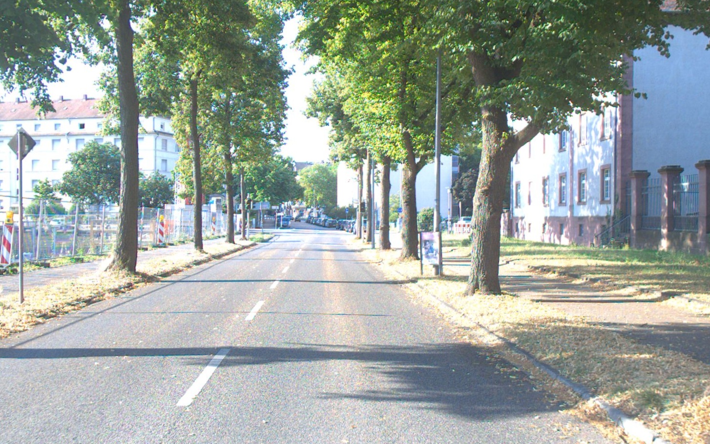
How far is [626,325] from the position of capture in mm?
11658

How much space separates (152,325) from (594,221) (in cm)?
3630

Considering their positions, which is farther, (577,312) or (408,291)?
(408,291)

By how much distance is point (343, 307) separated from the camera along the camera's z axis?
14.9 metres

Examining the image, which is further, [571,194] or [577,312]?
[571,194]

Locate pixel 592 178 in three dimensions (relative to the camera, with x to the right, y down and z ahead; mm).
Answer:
(13511, -2393, 45074)

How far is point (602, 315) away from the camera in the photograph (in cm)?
1287

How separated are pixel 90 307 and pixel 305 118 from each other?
39009 millimetres

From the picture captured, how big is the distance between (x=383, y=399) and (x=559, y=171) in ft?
152

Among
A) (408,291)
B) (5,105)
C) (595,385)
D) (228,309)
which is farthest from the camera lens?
(5,105)

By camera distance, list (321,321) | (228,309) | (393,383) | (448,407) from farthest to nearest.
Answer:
(228,309)
(321,321)
(393,383)
(448,407)

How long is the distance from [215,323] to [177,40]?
44.5 ft

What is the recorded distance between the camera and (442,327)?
12.1m

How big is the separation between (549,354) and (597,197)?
122 feet

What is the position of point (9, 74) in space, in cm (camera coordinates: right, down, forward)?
(-457, -186, 1034)

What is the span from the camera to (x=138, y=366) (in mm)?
8682

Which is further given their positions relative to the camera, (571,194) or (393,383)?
(571,194)

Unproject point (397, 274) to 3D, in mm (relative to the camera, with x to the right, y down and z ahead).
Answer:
(1344, 1573, 24888)

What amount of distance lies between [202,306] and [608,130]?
32777 mm

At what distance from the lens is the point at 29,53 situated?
10.5m

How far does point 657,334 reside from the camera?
1061 cm

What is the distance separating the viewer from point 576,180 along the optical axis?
47740 millimetres

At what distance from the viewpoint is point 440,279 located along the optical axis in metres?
21.7
